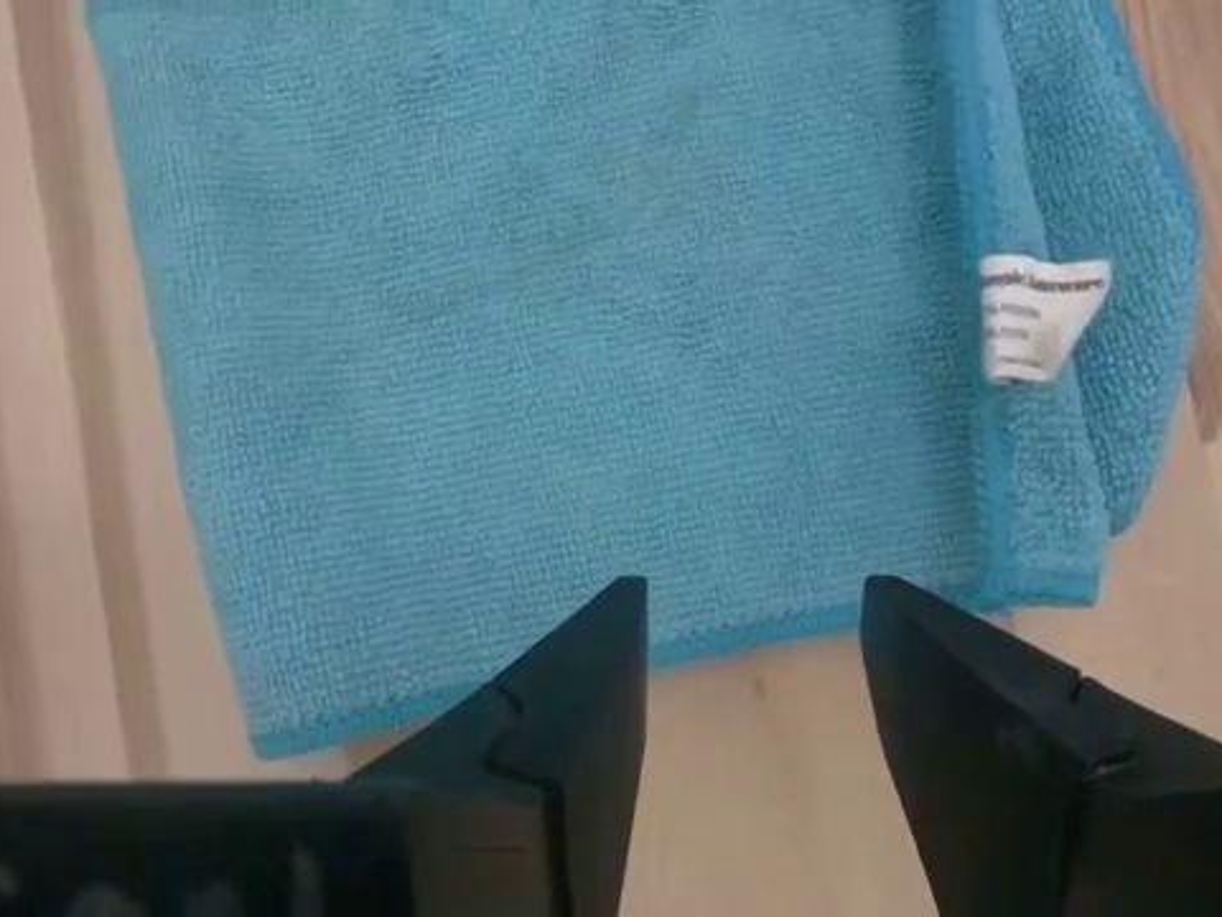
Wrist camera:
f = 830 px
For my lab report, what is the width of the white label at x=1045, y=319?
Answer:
approx. 2.1 cm
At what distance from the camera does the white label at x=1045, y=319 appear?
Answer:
approx. 15.2 cm
